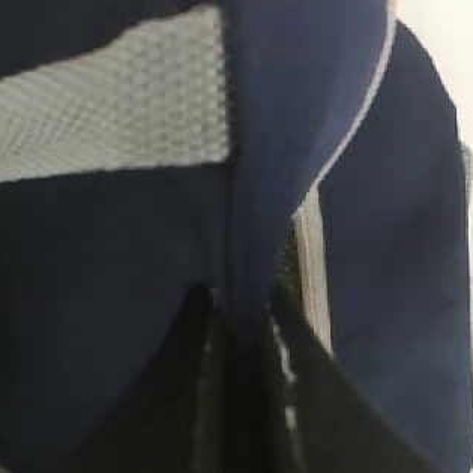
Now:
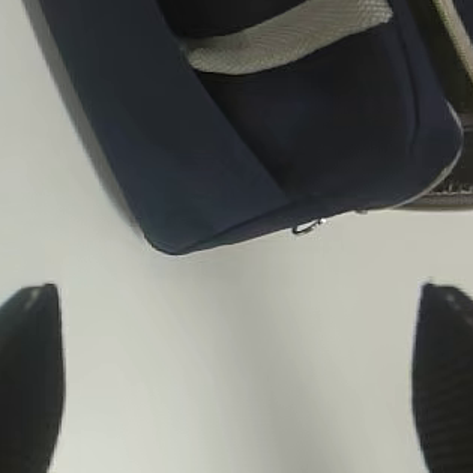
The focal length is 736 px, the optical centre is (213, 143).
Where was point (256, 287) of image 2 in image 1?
hidden
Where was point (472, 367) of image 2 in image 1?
on the gripper
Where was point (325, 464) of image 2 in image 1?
out of view
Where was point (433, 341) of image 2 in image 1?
on the gripper
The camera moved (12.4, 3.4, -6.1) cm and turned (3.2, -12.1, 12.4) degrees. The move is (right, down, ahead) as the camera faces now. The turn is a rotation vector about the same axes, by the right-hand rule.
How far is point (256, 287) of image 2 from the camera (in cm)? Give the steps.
In image 1: hidden, so can't triangulate
Depth ≈ 44.8 cm
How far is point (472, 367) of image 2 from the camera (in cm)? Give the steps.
In image 1: it moves with the camera, so can't triangulate
Depth ≈ 9.4 cm
